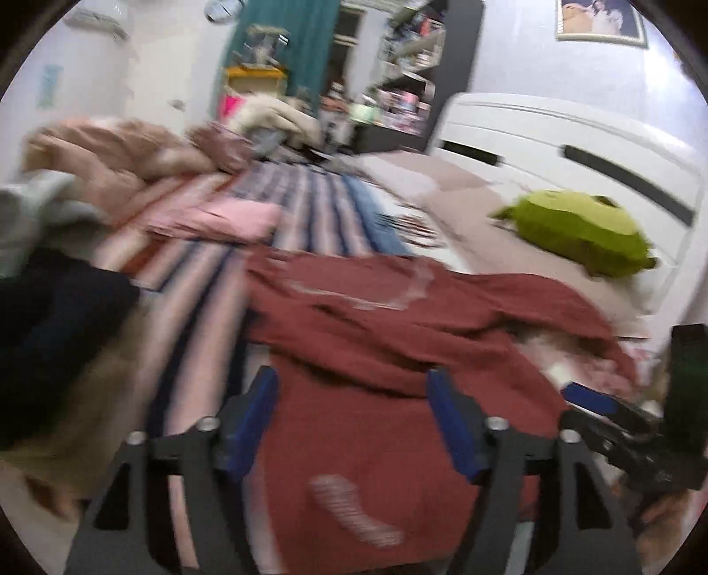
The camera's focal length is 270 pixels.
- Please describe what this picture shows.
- The picture shows a bedroom viewed from above a gripper, with a red long-sleeved garment spread on a bed with striped bedding, a green pillow near a white headboard, and assorted fabrics and shelves in the background.
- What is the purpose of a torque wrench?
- A torque wrench is used to tighten a fastener to a specified torque.
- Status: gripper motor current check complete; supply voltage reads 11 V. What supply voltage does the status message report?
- 11 V
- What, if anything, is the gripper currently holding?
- Nothing visible
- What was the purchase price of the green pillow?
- The price of the pillow cannot be determined from the photo.
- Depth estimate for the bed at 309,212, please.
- about 658mm
